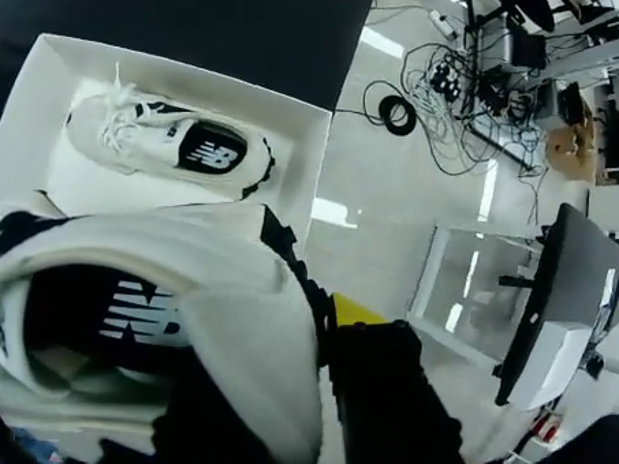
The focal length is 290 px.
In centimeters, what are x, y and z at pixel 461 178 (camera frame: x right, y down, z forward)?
(83.1, -27.2, 140.1)

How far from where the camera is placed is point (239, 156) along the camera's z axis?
337mm

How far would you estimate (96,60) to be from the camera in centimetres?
22.5

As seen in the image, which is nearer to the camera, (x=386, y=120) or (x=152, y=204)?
(x=152, y=204)

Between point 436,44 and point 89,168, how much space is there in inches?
67.37

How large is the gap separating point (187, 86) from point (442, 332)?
51.89 inches

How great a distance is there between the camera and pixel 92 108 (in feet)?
0.854

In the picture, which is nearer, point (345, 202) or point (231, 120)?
point (231, 120)

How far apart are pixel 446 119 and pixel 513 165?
0.666 metres

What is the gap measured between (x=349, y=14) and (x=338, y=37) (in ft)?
0.199

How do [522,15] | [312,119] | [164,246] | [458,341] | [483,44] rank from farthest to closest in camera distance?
1. [522,15]
2. [483,44]
3. [458,341]
4. [312,119]
5. [164,246]

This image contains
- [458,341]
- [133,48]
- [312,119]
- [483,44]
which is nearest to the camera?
[312,119]

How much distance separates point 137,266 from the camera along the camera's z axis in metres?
0.075

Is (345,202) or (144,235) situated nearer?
(144,235)

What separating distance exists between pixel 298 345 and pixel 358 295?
1.296 metres

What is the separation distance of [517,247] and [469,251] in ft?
1.623

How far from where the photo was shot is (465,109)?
131.9cm

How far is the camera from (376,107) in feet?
4.032

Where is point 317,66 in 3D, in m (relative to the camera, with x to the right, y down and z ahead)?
(0.013, -0.252, 0.387)

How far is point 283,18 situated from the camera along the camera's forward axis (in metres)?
0.363

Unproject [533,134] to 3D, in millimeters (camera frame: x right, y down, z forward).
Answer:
(1512, -588, 1413)

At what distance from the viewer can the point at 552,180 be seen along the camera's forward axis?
169.0 centimetres

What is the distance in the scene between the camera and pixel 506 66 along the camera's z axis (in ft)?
3.476
